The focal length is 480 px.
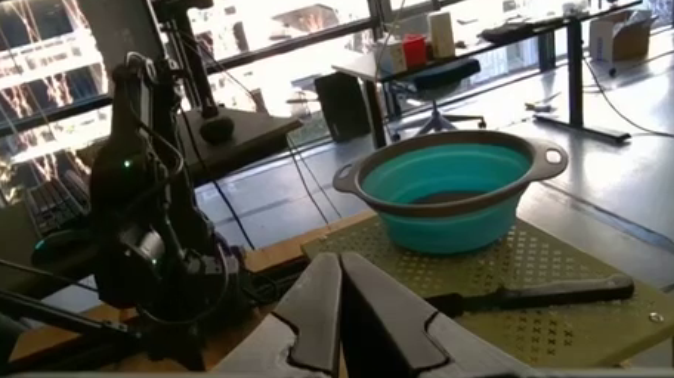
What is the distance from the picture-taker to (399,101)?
12.593 feet

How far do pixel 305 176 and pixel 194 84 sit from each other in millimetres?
2059

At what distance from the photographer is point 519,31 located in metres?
2.633

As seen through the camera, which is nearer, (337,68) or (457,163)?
(457,163)

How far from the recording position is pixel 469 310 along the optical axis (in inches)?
17.10

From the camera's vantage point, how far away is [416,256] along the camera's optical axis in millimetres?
527

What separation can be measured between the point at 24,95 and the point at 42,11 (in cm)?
60.7

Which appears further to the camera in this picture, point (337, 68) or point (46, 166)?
point (46, 166)

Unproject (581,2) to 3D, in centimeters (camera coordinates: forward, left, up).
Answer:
(291.0, -143.7, 110.4)

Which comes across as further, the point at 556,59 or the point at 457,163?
the point at 556,59

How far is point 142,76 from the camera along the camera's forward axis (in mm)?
603

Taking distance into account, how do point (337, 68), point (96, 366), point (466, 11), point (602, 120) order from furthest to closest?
point (466, 11)
point (602, 120)
point (337, 68)
point (96, 366)

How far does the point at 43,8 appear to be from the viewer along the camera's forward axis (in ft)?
10.274

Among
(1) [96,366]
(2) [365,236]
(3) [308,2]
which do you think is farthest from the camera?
(3) [308,2]

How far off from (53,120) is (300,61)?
192.5 cm

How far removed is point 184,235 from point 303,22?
338.9 centimetres

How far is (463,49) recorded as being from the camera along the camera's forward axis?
260.7 cm

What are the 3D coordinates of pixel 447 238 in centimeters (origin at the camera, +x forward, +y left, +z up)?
(48.5, -10.8, -4.9)

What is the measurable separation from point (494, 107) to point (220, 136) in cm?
319.4

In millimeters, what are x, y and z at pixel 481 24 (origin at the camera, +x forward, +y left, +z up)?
(2951, -866, 998)

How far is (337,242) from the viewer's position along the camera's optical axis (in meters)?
0.590

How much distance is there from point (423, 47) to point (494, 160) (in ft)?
6.699

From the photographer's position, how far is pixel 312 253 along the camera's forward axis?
57.9 centimetres
